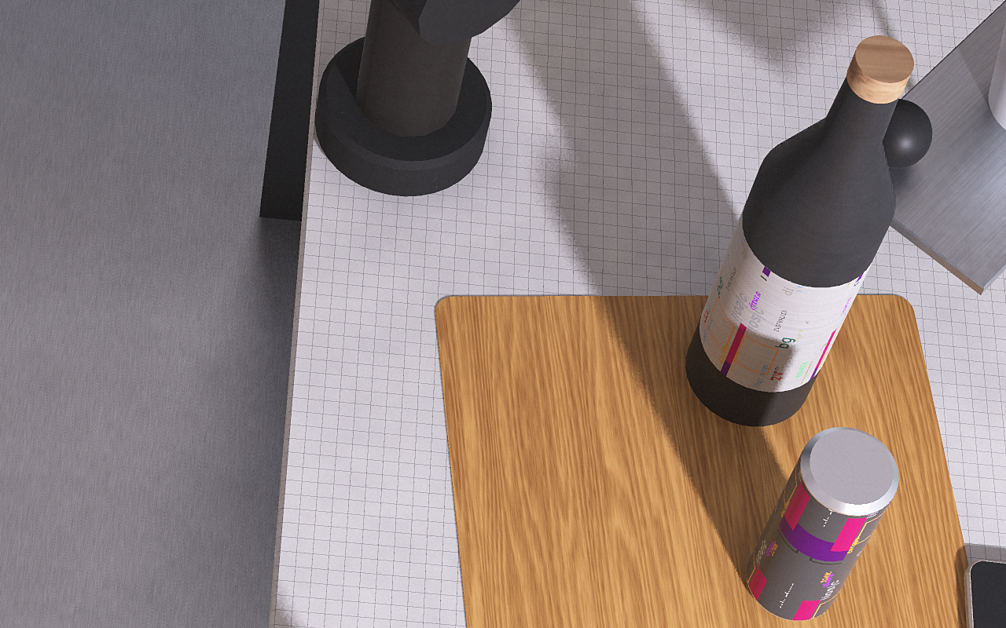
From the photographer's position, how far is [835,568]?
4.608ft

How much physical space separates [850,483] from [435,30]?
34.0cm

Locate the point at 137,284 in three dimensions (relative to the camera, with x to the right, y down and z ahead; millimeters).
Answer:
(-366, -30, 2615)

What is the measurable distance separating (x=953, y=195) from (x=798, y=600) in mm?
252

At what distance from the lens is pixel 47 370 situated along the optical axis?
100.25 inches

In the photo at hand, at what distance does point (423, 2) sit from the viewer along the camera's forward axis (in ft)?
4.646

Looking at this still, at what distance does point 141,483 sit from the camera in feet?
8.184

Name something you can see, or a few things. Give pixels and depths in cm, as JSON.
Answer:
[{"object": "bottle", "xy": [801, 250], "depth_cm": 137.7}]

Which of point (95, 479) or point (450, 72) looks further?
point (95, 479)

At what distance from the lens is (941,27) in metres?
1.717

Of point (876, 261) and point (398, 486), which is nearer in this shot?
point (398, 486)

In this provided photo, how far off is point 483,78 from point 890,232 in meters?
0.271

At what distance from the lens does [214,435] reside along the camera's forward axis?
2535 mm

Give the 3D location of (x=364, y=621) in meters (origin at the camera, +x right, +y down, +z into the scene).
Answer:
(-0.076, 0.168, 1.423)

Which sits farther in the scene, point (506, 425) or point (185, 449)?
point (185, 449)

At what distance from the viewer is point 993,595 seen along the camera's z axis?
1480mm

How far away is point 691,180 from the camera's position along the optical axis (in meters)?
1.619

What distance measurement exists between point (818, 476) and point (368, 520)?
0.857 feet
